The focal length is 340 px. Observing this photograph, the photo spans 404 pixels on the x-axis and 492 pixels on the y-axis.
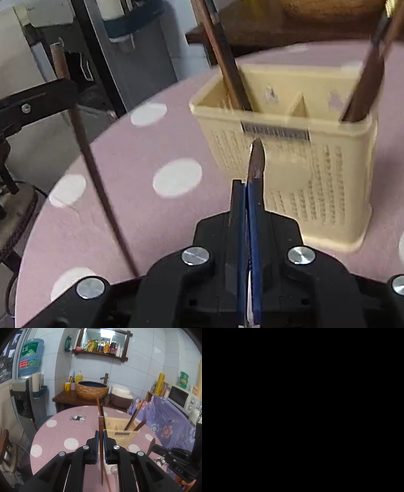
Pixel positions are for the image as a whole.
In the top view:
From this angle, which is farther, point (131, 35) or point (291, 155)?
point (131, 35)

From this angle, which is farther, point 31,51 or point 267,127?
point 31,51

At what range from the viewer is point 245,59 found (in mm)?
673

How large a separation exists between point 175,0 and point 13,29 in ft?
1.921

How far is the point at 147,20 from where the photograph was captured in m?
0.888

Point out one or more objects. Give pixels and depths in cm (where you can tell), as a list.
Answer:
- chopstick [97, 183]
- metal spoon [257, 158]
- basket [300, 177]: 25.8 cm

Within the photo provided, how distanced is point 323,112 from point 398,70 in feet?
1.060

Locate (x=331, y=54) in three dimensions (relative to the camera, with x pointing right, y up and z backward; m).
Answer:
(0.247, 0.207, -0.586)

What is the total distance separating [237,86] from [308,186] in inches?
4.35

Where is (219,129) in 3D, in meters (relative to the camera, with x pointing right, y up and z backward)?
(0.014, 0.028, -0.268)

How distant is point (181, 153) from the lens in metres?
0.495

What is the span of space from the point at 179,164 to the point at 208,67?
65.5cm

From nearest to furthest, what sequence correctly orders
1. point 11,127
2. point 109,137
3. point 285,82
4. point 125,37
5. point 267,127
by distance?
1. point 11,127
2. point 267,127
3. point 285,82
4. point 109,137
5. point 125,37

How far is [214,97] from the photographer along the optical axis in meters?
0.293

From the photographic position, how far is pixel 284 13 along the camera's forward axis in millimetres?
830

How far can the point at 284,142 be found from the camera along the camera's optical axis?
0.781 feet

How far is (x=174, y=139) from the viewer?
52.7cm

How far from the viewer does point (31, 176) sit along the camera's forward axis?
1.165 meters
